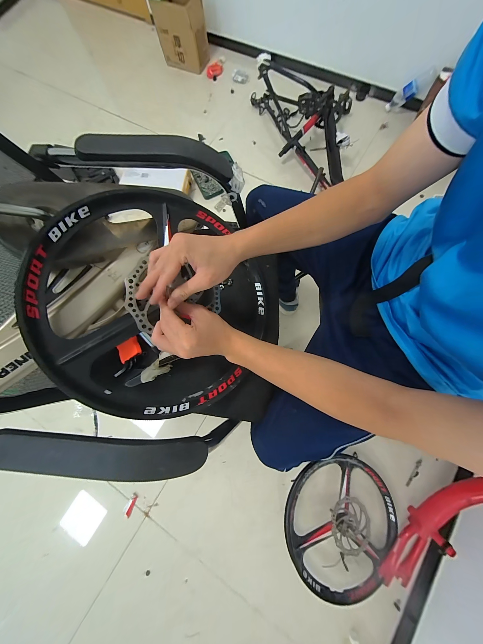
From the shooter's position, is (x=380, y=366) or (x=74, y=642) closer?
(x=380, y=366)

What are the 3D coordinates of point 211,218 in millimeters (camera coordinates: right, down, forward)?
(-64, -219, 432)

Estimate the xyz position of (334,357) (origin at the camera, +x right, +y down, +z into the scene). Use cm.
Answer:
(18.3, 7.1, 40.0)

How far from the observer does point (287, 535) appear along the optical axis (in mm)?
661

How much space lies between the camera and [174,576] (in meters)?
0.767

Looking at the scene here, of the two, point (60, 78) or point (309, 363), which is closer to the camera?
point (309, 363)

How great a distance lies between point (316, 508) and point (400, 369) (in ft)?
2.534

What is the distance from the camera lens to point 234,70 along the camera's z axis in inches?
50.19

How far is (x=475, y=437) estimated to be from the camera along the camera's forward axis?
0.184 meters

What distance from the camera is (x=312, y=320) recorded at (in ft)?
3.085

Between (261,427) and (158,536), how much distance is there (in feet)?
2.688

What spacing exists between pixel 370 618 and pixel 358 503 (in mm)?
419

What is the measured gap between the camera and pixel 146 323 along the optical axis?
1.032 feet

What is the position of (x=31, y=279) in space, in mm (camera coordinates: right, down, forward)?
(-302, -62, 292)

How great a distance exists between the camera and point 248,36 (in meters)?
1.249

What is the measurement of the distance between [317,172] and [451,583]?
1.567 m

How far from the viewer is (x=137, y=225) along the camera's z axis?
0.401m

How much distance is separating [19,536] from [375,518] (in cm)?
136.8

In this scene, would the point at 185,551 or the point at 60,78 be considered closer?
the point at 185,551

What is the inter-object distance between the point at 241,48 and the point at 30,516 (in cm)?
274.0

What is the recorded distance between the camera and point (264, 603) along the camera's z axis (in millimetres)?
805

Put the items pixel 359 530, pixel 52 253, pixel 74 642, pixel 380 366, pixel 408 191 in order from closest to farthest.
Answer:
pixel 408 191, pixel 52 253, pixel 380 366, pixel 359 530, pixel 74 642

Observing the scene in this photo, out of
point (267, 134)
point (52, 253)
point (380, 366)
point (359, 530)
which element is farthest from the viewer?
point (267, 134)
